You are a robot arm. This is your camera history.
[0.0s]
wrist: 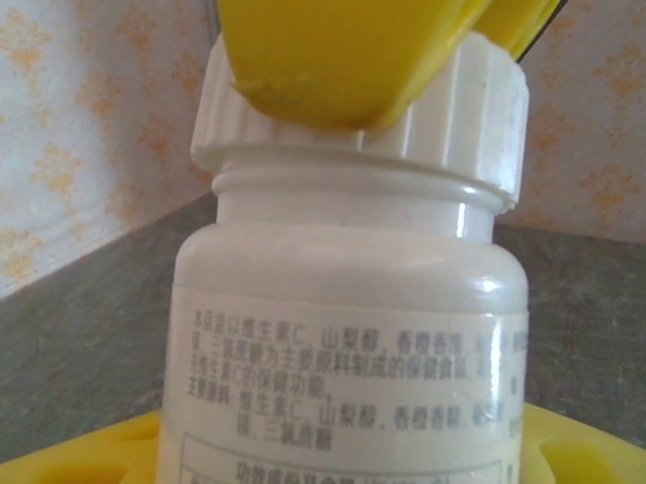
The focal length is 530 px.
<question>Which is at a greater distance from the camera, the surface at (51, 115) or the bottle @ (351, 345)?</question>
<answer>The surface at (51, 115).</answer>
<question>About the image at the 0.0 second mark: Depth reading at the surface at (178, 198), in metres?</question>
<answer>0.698 meters.</answer>
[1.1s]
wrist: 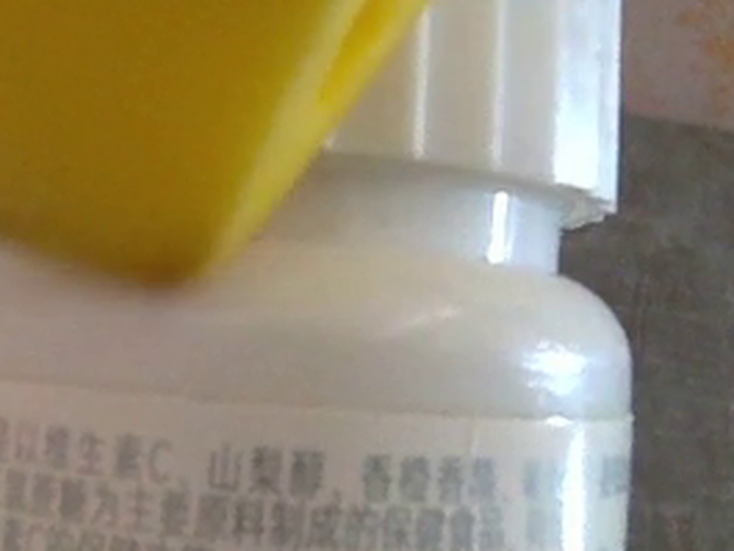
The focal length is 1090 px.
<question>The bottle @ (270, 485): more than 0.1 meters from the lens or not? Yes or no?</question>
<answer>No.</answer>
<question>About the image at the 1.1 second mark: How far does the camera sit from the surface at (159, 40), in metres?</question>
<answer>0.041 meters.</answer>
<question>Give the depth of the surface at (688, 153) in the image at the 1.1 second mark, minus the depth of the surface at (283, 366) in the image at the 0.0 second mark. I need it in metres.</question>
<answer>0.494 meters.</answer>
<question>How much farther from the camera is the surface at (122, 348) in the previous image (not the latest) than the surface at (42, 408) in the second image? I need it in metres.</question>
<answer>0.371 meters.</answer>
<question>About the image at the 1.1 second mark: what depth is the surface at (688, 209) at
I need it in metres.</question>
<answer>0.498 meters.</answer>
